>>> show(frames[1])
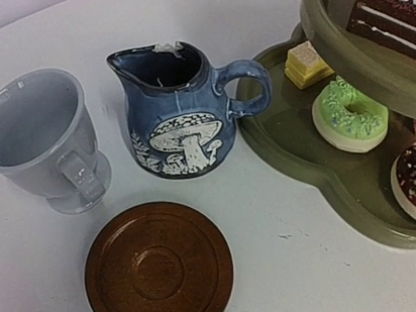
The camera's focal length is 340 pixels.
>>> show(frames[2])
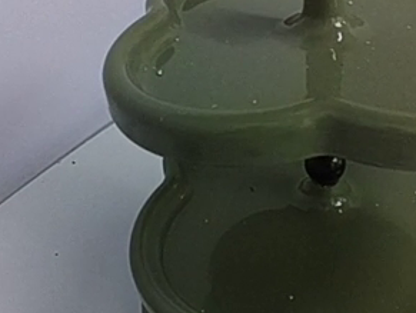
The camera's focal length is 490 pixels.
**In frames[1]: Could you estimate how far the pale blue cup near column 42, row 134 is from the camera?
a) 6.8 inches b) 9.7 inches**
b) 9.7 inches

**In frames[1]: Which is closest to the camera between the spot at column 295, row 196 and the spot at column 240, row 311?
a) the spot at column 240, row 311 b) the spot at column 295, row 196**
a) the spot at column 240, row 311

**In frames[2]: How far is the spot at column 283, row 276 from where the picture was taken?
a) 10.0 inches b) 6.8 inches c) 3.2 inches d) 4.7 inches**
a) 10.0 inches

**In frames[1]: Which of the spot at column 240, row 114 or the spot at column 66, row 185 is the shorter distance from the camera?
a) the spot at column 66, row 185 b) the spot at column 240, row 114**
a) the spot at column 66, row 185

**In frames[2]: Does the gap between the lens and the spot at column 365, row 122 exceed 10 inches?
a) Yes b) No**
b) No

